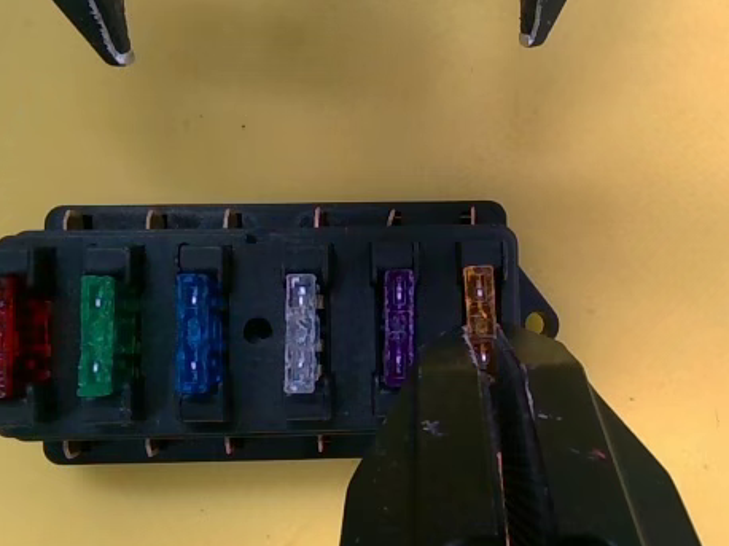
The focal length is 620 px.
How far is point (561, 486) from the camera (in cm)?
6.1
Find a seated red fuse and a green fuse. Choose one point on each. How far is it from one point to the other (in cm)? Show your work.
Seated red fuse: pixel (15, 339), depth ≈ 9.4 cm
Green fuse: pixel (110, 341), depth ≈ 9.4 cm
Offset across the image ≈ 1.5 cm
Depth offset = 9.4 - 9.4 = 0.0 cm
Total distance = sqrt(offset across the image^2 + depth offset^2) = sqrt(1.5^2 + 0.0^2) = 1.5 cm
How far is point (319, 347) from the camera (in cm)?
9.8
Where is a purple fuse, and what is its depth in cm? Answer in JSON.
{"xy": [400, 280], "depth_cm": 10.1}
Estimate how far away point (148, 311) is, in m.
0.101
